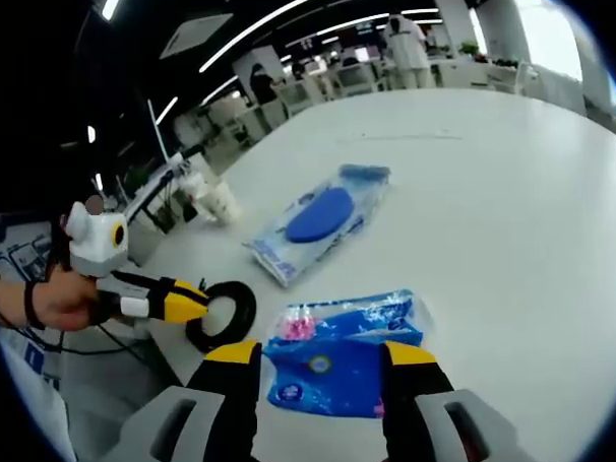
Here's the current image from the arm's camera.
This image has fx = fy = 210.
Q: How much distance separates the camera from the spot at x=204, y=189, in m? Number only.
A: 0.413
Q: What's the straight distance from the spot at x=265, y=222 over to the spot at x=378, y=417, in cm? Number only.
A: 31.8
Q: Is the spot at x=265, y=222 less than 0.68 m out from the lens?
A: yes
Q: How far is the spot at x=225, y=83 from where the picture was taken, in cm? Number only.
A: 364.1
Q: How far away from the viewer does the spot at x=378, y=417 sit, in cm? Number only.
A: 11.0
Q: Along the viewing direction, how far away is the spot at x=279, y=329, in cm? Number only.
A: 19.9
